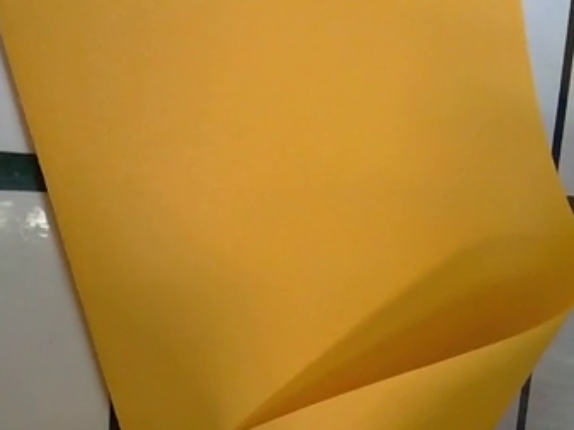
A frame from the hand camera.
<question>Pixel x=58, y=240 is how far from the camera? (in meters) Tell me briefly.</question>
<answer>Looking through the camera, pixel x=58, y=240 is about 0.07 meters away.</answer>
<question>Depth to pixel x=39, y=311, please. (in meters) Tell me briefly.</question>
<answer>The range from the camera to pixel x=39, y=311 is 0.07 meters.</answer>
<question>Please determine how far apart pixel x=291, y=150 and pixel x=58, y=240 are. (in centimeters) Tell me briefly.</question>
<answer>The real-world distance between pixel x=291, y=150 and pixel x=58, y=240 is approximately 4 centimeters.</answer>
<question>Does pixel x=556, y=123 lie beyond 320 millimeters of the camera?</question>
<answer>No.</answer>
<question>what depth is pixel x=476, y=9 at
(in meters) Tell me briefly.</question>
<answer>Measured from the camera, pixel x=476, y=9 is 0.12 meters away.</answer>
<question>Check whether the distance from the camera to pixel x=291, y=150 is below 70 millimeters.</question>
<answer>No.</answer>
